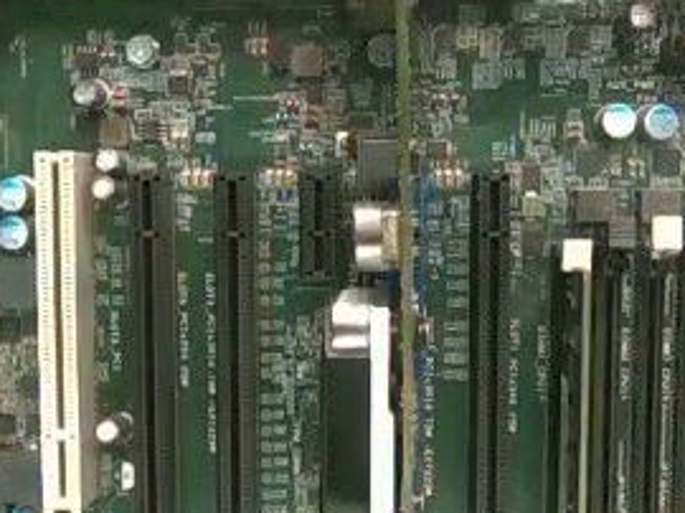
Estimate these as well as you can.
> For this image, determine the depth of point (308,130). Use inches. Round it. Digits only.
10
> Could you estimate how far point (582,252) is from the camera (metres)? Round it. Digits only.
0.22
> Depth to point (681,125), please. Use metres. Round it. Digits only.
0.24
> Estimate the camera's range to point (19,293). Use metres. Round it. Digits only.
0.24
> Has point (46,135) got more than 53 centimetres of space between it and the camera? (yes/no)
No
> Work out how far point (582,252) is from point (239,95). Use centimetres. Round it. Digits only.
9
